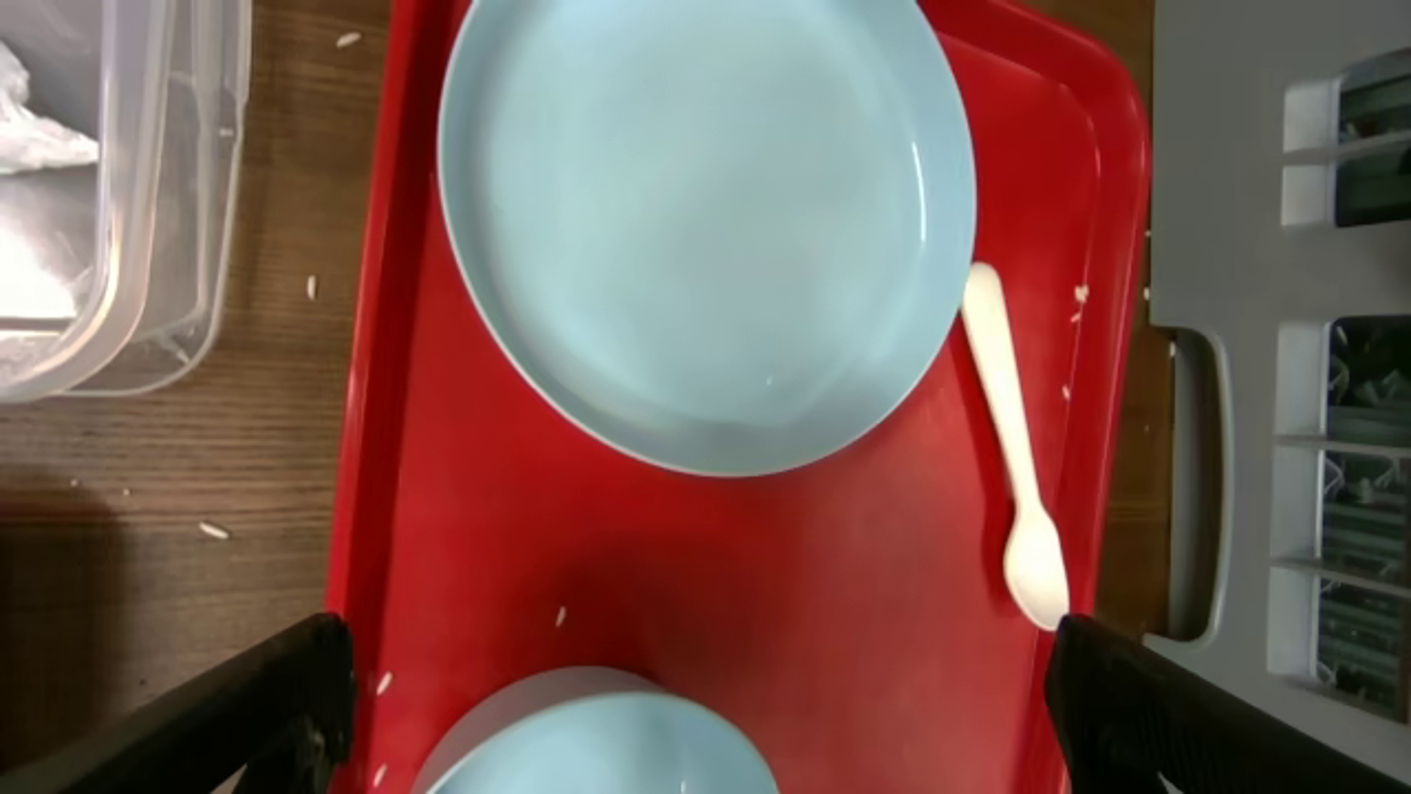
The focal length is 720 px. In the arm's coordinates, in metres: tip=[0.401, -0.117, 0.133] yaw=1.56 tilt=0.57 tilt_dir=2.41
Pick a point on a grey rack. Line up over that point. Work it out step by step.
Grey rack: pixel (1277, 331)
Spot straight below the gripper: (529, 490)
Error right in the picture ≈ 0.294 m
Error up in the picture ≈ 0.056 m
Picture right, in the arm's axes = (cos(yaw), sin(yaw)) = (cos(1.56), sin(1.56)) = (0.011, 1.000)
Picture up, in the arm's axes = (-sin(yaw), cos(yaw)) = (-1.000, 0.011)
Move = error right × picture right + error up × picture up = 0.294 × (0.011, 1.000) + 0.056 × (-1.000, 0.011) = (-0.053, 0.295) m
New position = tip + move = (0.401, -0.117) + (-0.053, 0.295) = (0.348, 0.178) m
Length of the move = √((-0.053)² + 0.295²) = 0.300 m
Already lined up (within 0.02 m)? 0.300 ≥ 0.02, so no
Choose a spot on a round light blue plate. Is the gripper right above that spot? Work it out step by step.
Round light blue plate: pixel (706, 221)
Spot straight below the gripper: (529, 490)
Error right in the picture ≈ 0.057 m
Error up in the picture ≈ 0.088 m
Picture right, in the arm's axes = (cos(yaw), sin(yaw)) = (cos(1.56), sin(1.56)) = (0.011, 1.000)
Picture up, in the arm's axes = (-sin(yaw), cos(yaw)) = (-1.000, 0.011)
Move = error right × picture right + error up × picture up = 0.057 × (0.011, 1.000) + 0.088 × (-1.000, 0.011) = (-0.087, 0.058) m
New position = tip + move = (0.401, -0.117) + (-0.087, 0.058) = (0.314, -0.059) m
Length of the move = √((-0.087)² + 0.058²) = 0.105 m
Lined up (within 0.02 m)? 0.105 ≥ 0.02, so no
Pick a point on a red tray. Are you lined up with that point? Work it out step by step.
Red tray: pixel (885, 596)
Spot straight below the gripper: (529, 490)
Error right in the picture ≈ 0.139 m
Error up in the picture ≈ -0.051 m
Picture right, in the arm's axes = (cos(yaw), sin(yaw)) = (cos(1.56), sin(1.56)) = (0.011, 1.000)
Picture up, in the arm's axes = (-sin(yaw), cos(yaw)) = (-1.000, 0.011)
Move = error right × picture right + error up × picture up = 0.139 × (0.011, 1.000) + (-0.051) × (-1.000, 0.011) = (0.053, 0.138) m
New position = tip + move = (0.401, -0.117) + (0.053, 0.138) = (0.454, 0.021) m
Length of the move = √(0.053² + 0.138²) = 0.148 m
Lined up (within 0.02 m)? 0.148 ≥ 0.02, so no
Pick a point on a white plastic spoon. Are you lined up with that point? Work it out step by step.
White plastic spoon: pixel (1015, 451)
Spot straight below the gripper: (529, 490)
Error right in the picture ≈ 0.195 m
Error up in the picture ≈ 0.006 m
Picture right, in the arm's axes = (cos(yaw), sin(yaw)) = (cos(1.56), sin(1.56)) = (0.011, 1.000)
Picture up, in the arm's axes = (-sin(yaw), cos(yaw)) = (-1.000, 0.011)
Move = error right × picture right + error up × picture up = 0.195 × (0.011, 1.000) + 0.006 × (-1.000, 0.011) = (-0.004, 0.195) m
New position = tip + move = (0.401, -0.117) + (-0.004, 0.195) = (0.397, 0.078) m
Length of the move = √((-0.004)² + 0.195²) = 0.195 m
Lined up (within 0.02 m)? 0.195 ≥ 0.02, so no
